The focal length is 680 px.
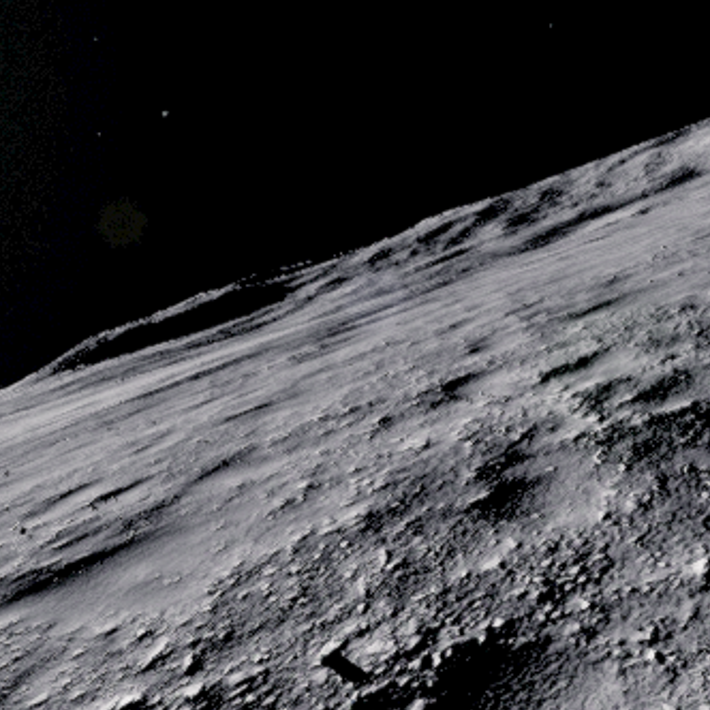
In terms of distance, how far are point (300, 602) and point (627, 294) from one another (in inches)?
237

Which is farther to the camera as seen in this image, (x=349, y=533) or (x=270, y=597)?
(x=349, y=533)

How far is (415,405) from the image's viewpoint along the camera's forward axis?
6036 mm

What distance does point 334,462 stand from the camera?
16.7 feet

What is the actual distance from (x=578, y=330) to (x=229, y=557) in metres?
4.29

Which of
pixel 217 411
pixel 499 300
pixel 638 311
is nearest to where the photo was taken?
pixel 638 311

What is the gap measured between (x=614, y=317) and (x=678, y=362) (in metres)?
2.16

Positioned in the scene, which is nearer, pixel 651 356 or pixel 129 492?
pixel 651 356

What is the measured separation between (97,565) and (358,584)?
2119 mm

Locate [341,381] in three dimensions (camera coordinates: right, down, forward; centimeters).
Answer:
(-23, 29, 848)

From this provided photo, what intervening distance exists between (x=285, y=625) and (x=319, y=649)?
286mm

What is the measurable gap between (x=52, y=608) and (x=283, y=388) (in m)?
5.78

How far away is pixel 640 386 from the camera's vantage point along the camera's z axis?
465 cm

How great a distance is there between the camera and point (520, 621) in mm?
2634

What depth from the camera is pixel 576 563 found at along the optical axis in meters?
2.88

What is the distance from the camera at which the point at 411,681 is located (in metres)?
2.48

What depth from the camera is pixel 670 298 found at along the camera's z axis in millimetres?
7037

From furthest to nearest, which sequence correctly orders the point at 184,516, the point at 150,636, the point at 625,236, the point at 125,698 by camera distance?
the point at 625,236, the point at 184,516, the point at 150,636, the point at 125,698

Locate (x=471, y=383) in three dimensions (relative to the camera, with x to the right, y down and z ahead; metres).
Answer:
(0.92, 0.21, 6.16)

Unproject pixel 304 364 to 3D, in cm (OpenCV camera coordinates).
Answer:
(-93, 13, 1180)

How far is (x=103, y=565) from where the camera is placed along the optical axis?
4416mm

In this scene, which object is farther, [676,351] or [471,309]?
[471,309]

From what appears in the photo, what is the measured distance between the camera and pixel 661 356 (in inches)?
204
